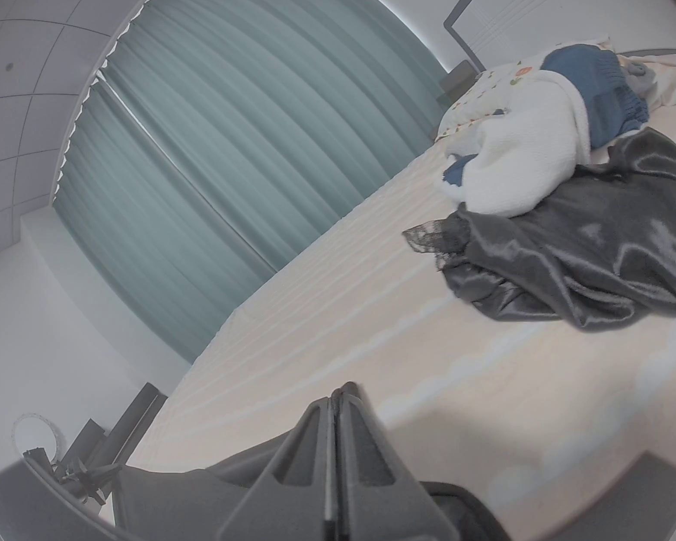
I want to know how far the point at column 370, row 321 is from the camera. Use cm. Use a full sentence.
From the lens, the point at column 370, row 321 is about 25.4cm away.
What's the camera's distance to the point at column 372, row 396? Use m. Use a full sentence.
From the viewpoint of this photo, the point at column 372, row 396 is 0.166m away.
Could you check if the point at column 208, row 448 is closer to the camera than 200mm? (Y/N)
N
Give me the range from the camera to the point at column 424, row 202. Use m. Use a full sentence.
The range from the camera to the point at column 424, row 202 is 0.430m.
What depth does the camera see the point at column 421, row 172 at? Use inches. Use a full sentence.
The camera sees the point at column 421, row 172 at a depth of 25.7in.
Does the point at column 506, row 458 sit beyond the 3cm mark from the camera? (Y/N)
Y
